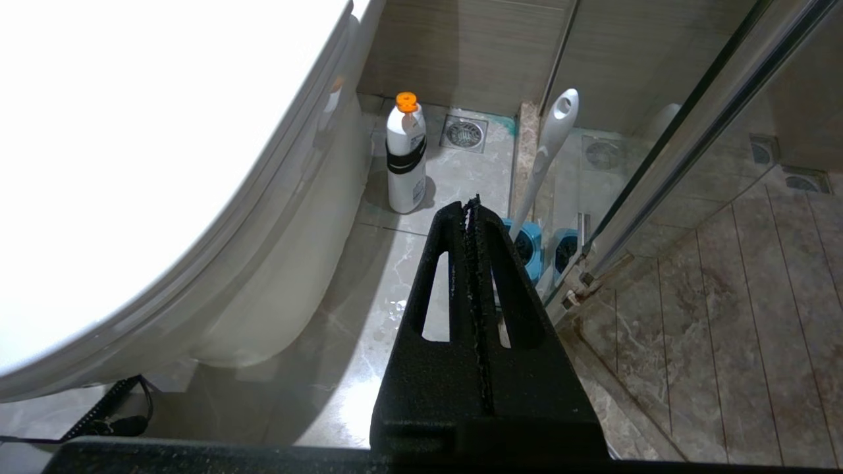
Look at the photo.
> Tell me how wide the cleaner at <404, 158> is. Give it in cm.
6.8 cm.
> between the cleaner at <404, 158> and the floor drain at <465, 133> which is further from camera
The floor drain.
